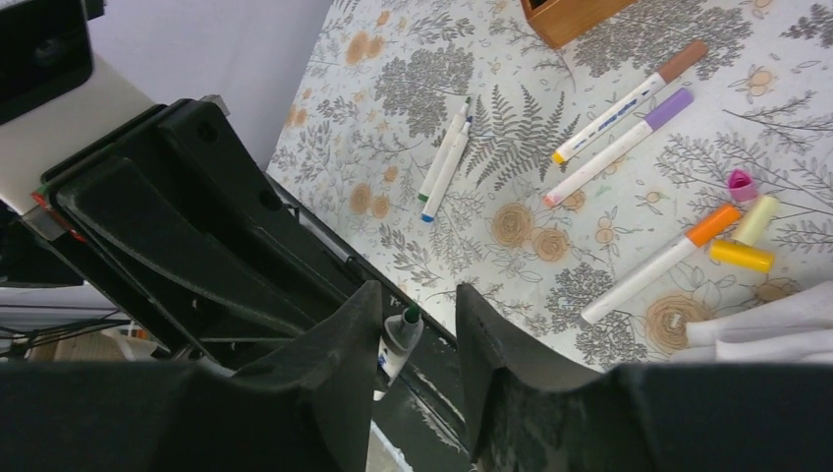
If x were measured leftward from the right edge, which of the orange cap near (724, 216) and the image centre would have the higher x, the object or the centre?
1) the object
2) the centre
2) the centre
If I flick the yellow cap near (745, 256) sideways toward whichever left-or-right border of the image is closest, does it go right or left?
1) left
2) right
2) right
